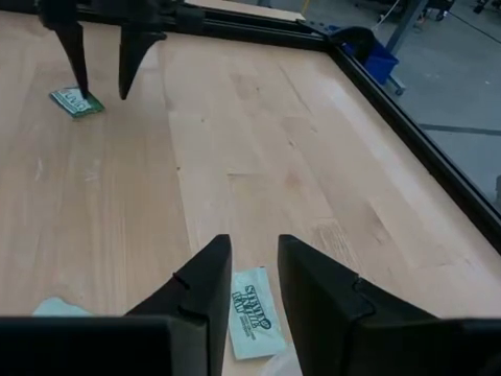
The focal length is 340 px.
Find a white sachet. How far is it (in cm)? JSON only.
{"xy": [252, 311], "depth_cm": 22.9}
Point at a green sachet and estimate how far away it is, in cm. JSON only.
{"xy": [76, 102], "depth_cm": 34.7}
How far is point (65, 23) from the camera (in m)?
0.27
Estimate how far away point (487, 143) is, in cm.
243.2
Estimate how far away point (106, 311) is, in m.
0.21
